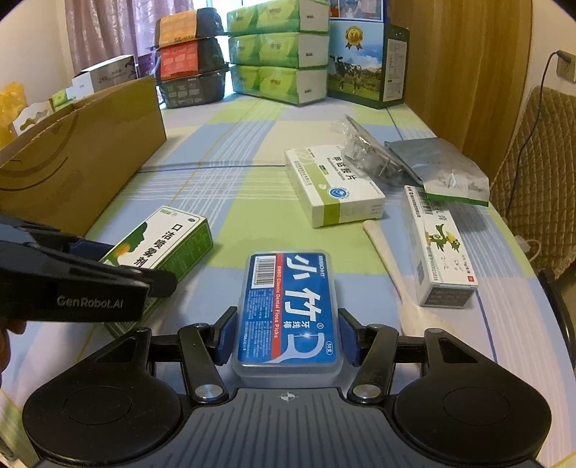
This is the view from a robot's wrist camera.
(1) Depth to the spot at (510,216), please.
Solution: 23.3 in
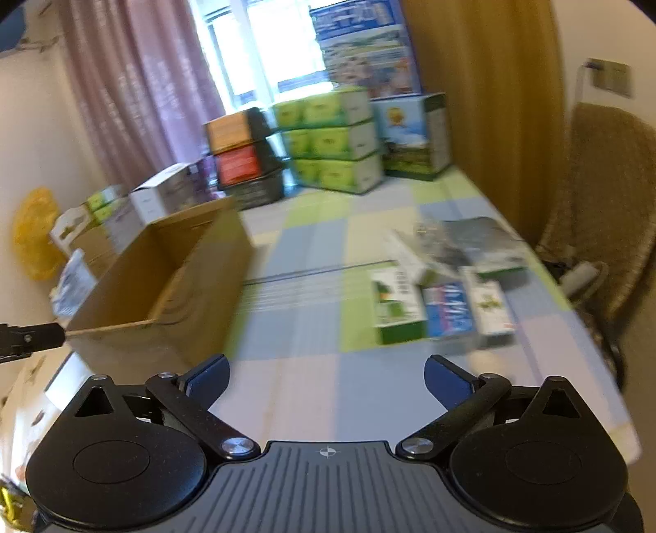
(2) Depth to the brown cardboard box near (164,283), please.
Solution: 23.5 in
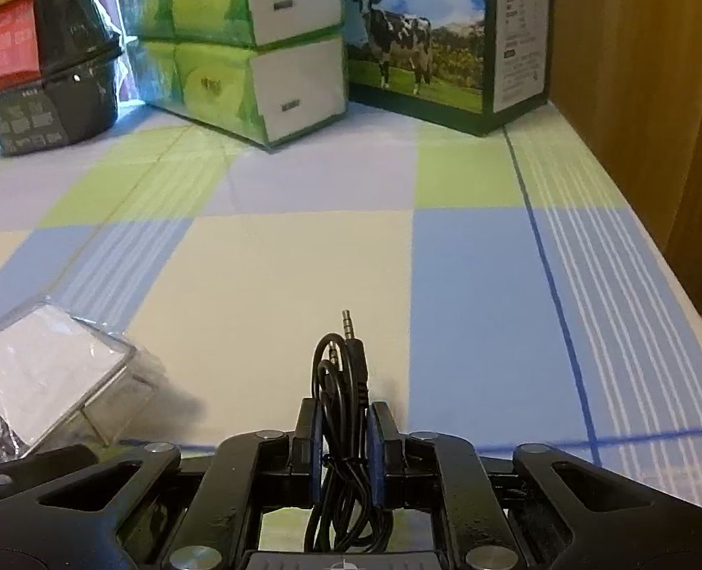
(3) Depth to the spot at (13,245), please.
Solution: 12.9 in
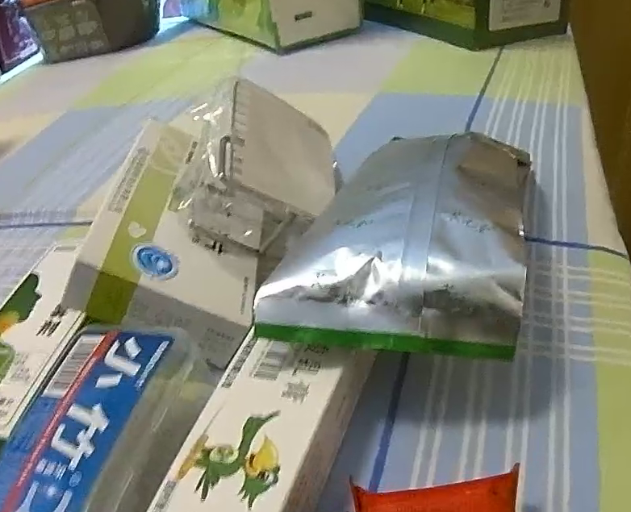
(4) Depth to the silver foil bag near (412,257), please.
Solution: 7.4 in
